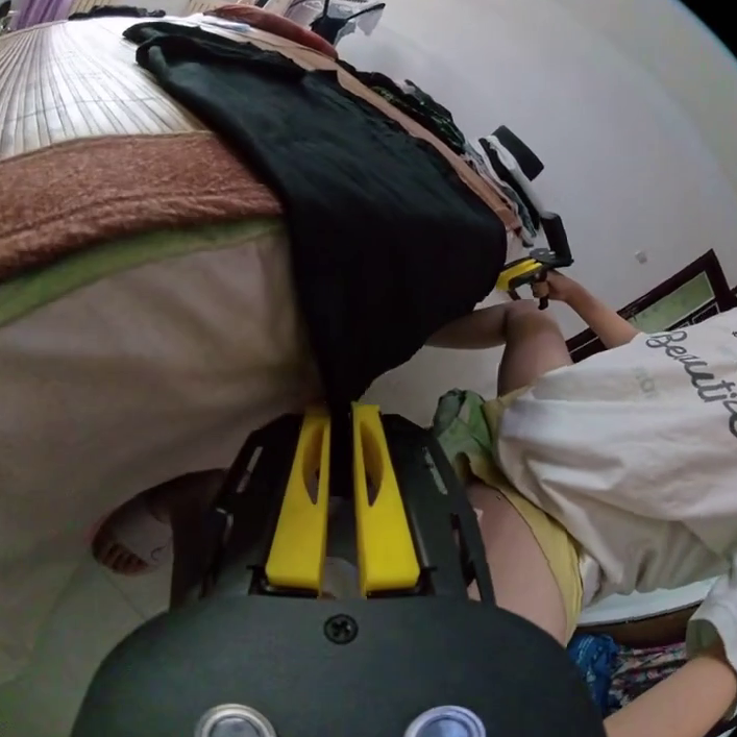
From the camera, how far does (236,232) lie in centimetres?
12.2

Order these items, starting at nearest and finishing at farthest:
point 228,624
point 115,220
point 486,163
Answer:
1. point 228,624
2. point 115,220
3. point 486,163

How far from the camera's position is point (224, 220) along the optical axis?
0.379 feet

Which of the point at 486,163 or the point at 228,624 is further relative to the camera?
the point at 486,163

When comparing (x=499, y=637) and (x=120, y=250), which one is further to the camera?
(x=120, y=250)

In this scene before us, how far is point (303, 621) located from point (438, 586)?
0.106ft

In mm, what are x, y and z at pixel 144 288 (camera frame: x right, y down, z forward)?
(-88, -35, 94)

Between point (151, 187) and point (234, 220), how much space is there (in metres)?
0.042

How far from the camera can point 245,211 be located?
122mm

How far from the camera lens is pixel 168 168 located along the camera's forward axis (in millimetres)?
102

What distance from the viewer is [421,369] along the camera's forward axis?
3.909ft

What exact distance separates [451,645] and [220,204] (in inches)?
6.65

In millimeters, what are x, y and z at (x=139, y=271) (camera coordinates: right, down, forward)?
(-88, -41, 90)

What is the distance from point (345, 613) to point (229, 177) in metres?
0.180

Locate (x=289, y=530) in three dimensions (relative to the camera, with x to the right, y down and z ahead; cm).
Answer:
(-2.0, 4.1, 6.5)

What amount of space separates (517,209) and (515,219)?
13.3 centimetres

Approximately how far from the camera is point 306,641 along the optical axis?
0.037 m

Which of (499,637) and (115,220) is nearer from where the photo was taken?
(499,637)

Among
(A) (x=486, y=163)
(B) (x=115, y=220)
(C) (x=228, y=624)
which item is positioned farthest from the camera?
(A) (x=486, y=163)

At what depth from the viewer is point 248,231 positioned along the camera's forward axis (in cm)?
12.7

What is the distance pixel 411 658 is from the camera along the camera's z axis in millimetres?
36

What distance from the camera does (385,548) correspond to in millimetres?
64

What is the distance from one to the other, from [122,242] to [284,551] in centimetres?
11.9
